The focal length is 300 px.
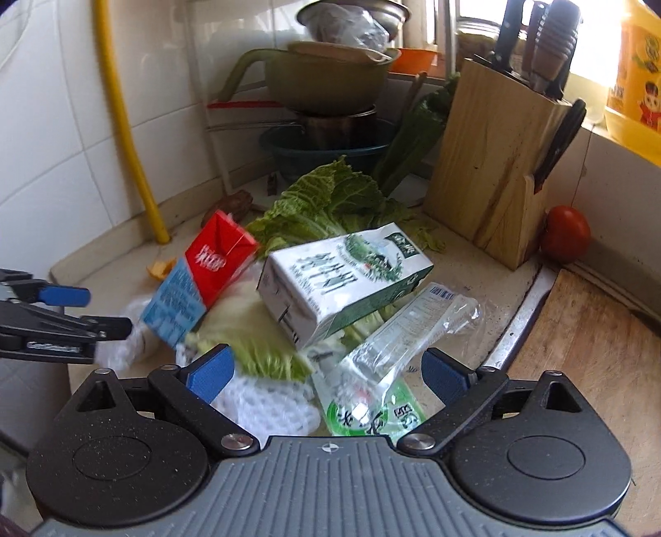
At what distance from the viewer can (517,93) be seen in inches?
8.38

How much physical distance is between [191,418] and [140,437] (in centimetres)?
1.4

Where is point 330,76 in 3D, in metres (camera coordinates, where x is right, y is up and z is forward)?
(0.000, 0.246, 0.317)

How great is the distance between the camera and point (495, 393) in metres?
0.073

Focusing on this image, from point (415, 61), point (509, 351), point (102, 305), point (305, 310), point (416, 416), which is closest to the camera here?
point (305, 310)

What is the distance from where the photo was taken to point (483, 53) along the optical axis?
0.305 metres

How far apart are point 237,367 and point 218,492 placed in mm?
154

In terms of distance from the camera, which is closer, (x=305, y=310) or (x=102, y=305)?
(x=305, y=310)

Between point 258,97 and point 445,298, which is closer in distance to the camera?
point 445,298

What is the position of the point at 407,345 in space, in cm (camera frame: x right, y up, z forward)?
(5.6, -4.8, 21.8)

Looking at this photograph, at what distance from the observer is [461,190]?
33.3 cm

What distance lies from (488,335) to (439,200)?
0.195 m

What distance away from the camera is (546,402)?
0.221 feet

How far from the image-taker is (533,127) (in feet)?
0.712

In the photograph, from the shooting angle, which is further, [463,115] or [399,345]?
[463,115]

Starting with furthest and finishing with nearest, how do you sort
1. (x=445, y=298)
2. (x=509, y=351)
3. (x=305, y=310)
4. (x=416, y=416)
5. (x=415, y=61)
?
1. (x=415, y=61)
2. (x=445, y=298)
3. (x=509, y=351)
4. (x=416, y=416)
5. (x=305, y=310)

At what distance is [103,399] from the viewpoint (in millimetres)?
70

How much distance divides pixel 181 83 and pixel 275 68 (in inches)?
5.54

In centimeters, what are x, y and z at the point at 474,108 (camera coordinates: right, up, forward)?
(15.0, 17.9, 26.3)

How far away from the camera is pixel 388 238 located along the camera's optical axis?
23.9 cm

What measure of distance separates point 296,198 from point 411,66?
0.311 metres

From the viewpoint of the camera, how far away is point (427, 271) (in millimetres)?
249

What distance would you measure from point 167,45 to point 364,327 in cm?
43.7
